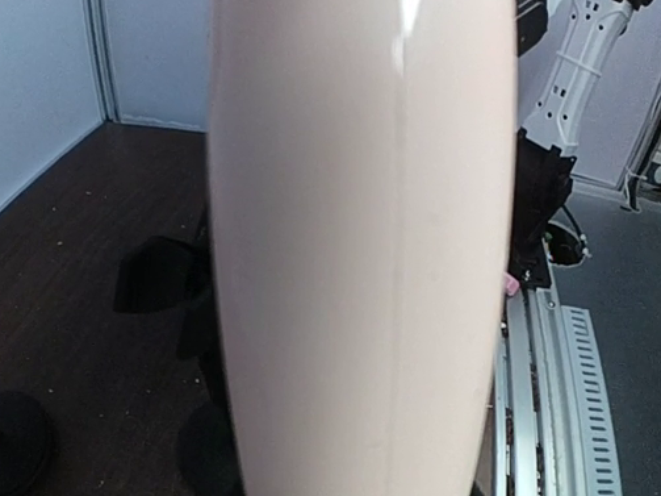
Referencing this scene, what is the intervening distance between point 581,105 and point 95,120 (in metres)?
0.842

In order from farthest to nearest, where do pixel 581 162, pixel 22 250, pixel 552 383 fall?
1. pixel 581 162
2. pixel 22 250
3. pixel 552 383

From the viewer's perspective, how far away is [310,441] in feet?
0.187

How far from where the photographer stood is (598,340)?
43.6 centimetres

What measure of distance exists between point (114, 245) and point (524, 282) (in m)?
0.507

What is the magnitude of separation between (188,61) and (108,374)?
58.3 centimetres

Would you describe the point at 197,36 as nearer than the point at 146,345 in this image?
No

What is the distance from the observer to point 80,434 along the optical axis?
1.081 feet

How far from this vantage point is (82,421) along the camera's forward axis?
0.340m

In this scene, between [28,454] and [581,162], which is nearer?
[28,454]

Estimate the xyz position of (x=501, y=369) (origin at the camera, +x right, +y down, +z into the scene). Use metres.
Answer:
(0.171, 0.123, 0.413)

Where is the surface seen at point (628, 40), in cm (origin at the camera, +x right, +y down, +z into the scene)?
(46.3, -32.4, 52.8)

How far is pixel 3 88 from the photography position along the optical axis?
1.748 ft

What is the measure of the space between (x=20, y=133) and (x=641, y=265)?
0.993 m

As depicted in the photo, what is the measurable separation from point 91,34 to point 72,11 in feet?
0.227

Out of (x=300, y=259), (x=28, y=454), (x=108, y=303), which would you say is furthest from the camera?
(x=108, y=303)

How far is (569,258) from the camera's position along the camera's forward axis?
1.765 ft

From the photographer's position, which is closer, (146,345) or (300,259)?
(300,259)

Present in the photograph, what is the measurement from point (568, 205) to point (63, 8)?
926mm

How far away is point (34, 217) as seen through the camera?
0.548m

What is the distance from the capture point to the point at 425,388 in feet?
0.181

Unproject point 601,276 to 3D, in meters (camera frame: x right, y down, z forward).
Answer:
(0.360, 0.040, 0.513)

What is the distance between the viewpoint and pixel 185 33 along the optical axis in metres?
0.700
